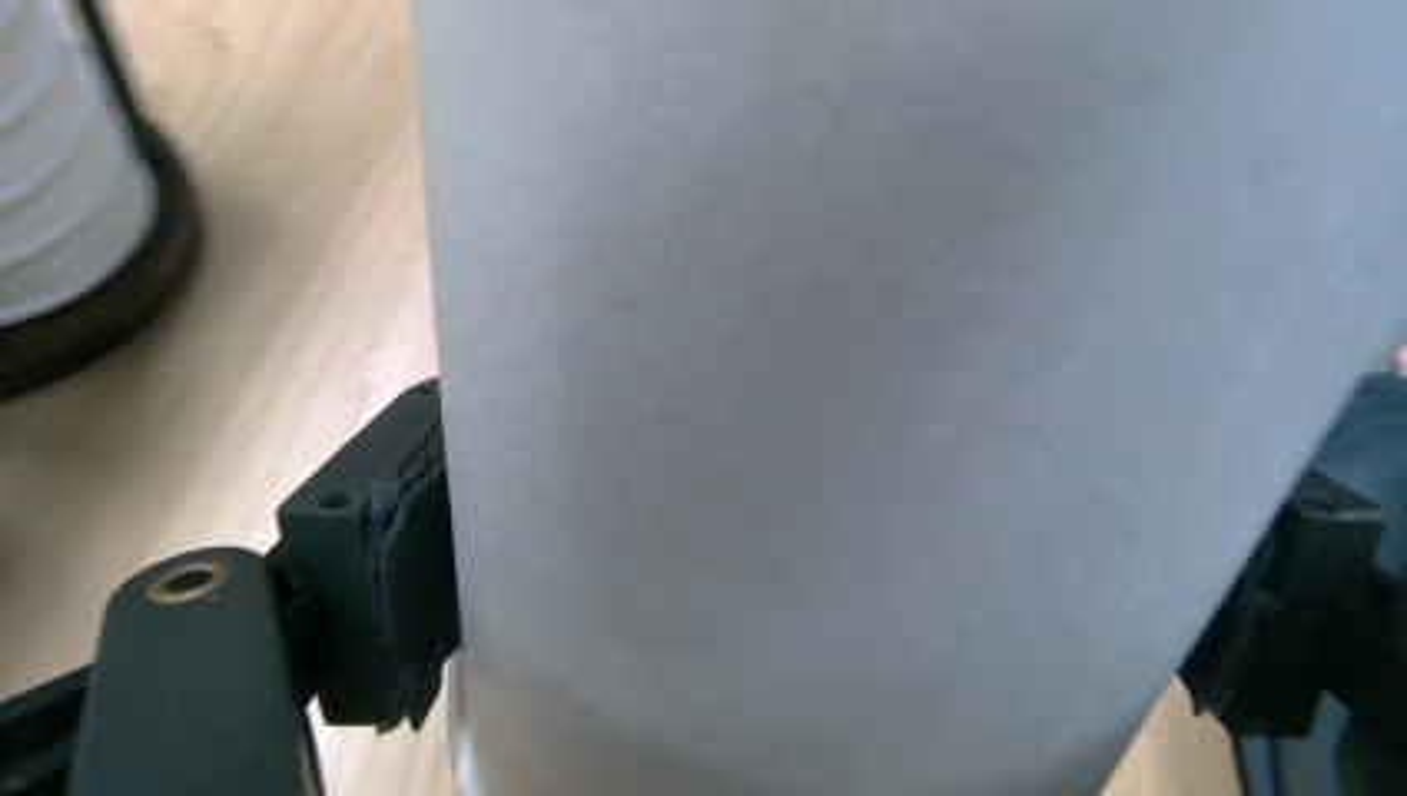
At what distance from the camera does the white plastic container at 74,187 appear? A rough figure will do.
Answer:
16 centimeters
